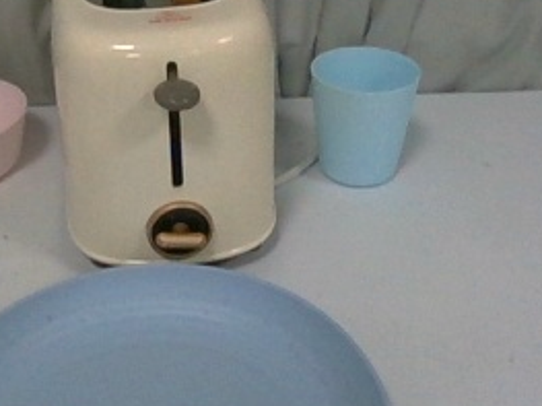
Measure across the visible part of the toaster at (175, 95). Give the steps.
Real span ≈ 12.6 cm
Opposite edges: (56, 100), (274, 92)
Span in the image = √((274 - 56)² + (100 - 92)²) = 218 px
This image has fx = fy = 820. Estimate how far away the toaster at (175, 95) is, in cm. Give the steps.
Depth = focal length × real span / span in the image = 820 × 12.6 / 218 = 47.4 cm
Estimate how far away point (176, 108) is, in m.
0.432
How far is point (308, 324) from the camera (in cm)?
43.9
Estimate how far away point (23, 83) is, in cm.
67.8
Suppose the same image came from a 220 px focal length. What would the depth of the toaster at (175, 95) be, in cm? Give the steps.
Depth = focal length × real span / span in the image = 220 × 12.6 / 218 = 12.7 cm
